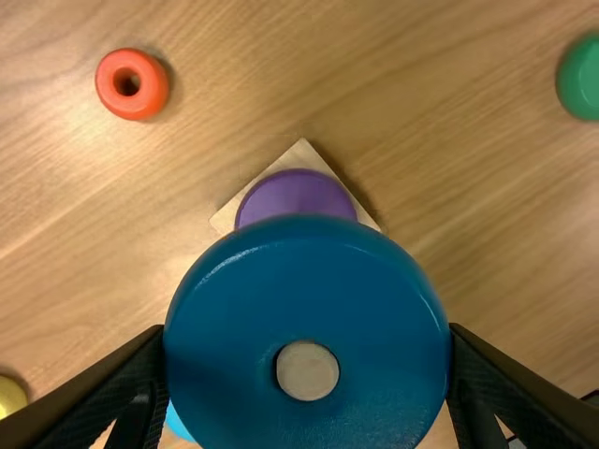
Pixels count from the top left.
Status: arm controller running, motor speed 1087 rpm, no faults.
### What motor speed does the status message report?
The reported motor speed is 1087 rpm.

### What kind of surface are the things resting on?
They are on a surface with a light brown wood grain.

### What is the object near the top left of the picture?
A small red-orange ring

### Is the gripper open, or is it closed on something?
It is closed on a large, glossy blue ring.

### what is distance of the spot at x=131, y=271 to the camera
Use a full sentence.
Along the camera's viewing axis, the spot at x=131, y=271 is 10.5 in out.

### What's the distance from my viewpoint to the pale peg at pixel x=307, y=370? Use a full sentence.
From where the picture was taken, the pale peg at pixel x=307, y=370 is about 3.2 in away.

